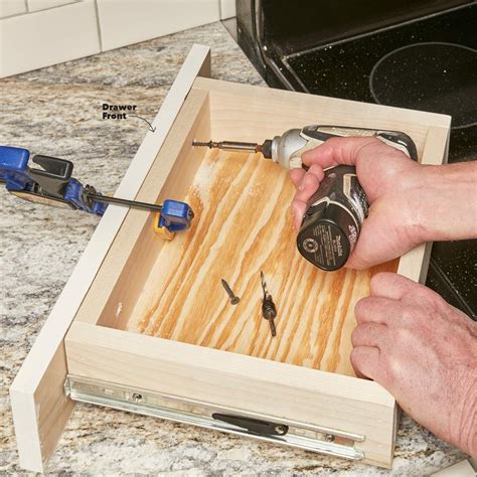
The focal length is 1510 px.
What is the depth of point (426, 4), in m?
2.193
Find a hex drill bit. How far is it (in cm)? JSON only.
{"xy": [268, 306], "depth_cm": 169.2}
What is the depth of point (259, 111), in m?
1.874
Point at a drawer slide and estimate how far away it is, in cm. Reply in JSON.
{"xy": [215, 418], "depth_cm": 159.6}
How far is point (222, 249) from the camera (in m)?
1.781
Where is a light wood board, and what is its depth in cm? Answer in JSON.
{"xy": [49, 344], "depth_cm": 157.7}
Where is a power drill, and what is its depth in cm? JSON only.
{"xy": [332, 191], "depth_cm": 168.9}
